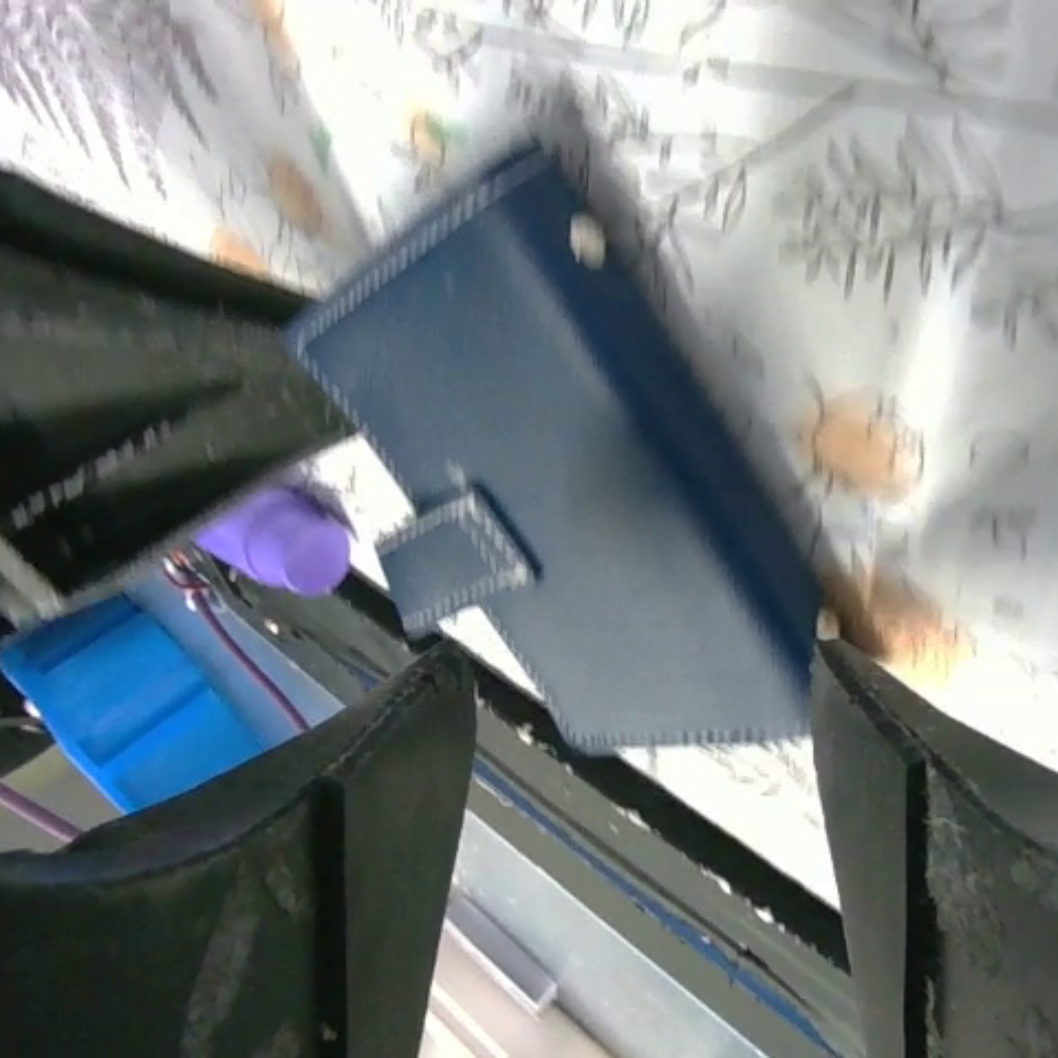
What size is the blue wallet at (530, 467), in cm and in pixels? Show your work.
Actual size: about 10.3 cm
Edge pixels: (392, 241), (698, 742)
Apparent size = sqrt((698 - 392)^2 + (742 - 241)^2) = 587 px
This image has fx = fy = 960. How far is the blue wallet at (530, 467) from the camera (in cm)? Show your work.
Depth = focal length * actual size / apparent size = 960 * 10.3 / 587 = 16.8 cm
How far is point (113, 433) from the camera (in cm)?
17.9
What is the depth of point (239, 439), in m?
0.191
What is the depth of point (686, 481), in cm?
14.7
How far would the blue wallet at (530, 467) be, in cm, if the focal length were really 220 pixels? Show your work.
Depth = focal length * actual size / apparent size = 220 * 10.3 / 587 = 3.9 cm
